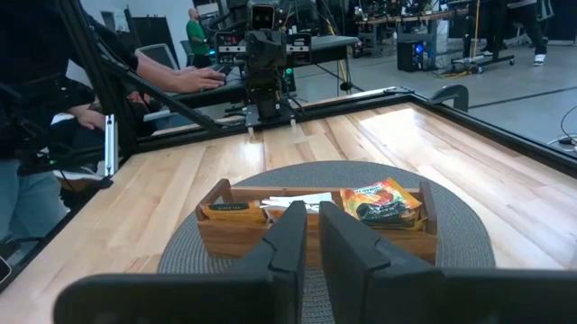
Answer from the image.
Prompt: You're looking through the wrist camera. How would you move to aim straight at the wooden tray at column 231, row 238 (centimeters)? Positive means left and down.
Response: (7.1, 13.1)

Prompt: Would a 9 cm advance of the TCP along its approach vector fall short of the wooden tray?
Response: Yes.

